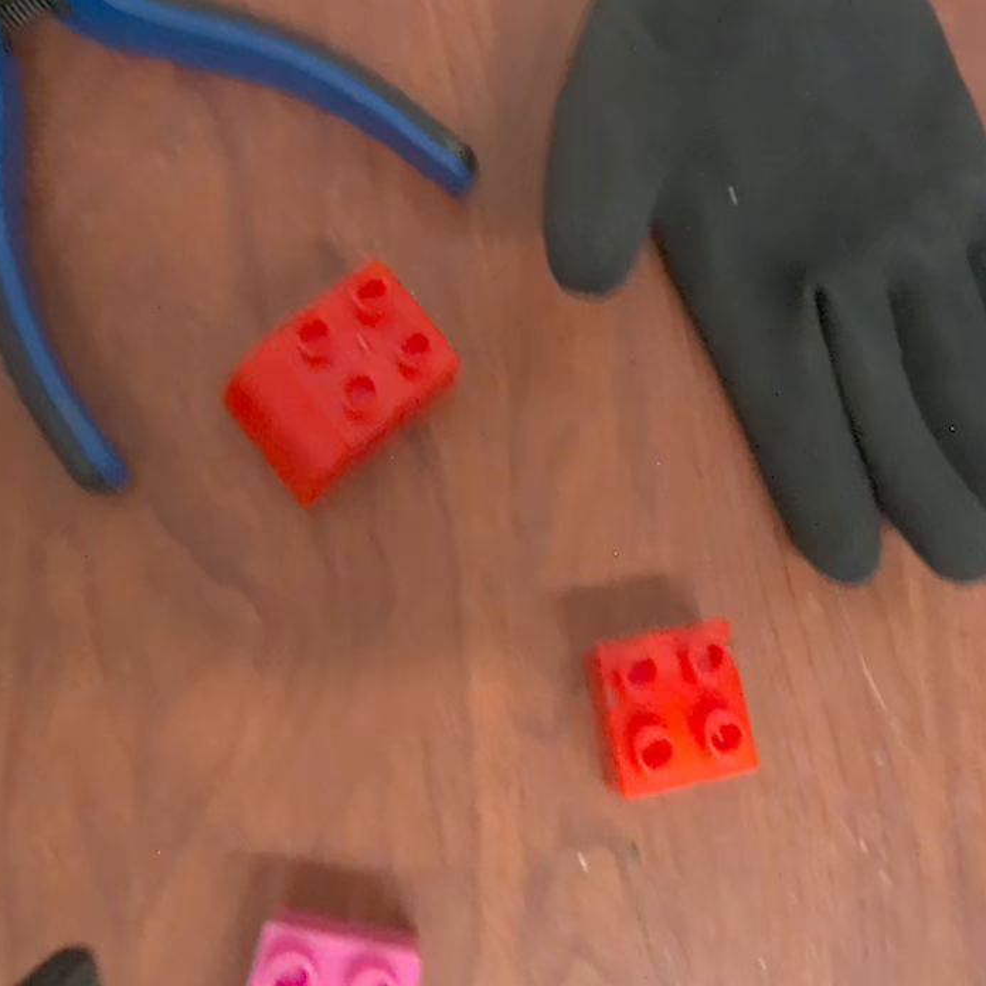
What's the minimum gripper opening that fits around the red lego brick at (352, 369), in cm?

3.3 centimeters

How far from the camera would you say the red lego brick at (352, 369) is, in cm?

22.0 centimeters

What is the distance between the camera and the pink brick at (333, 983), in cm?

18.7 centimeters

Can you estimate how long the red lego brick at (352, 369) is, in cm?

4.8 centimeters

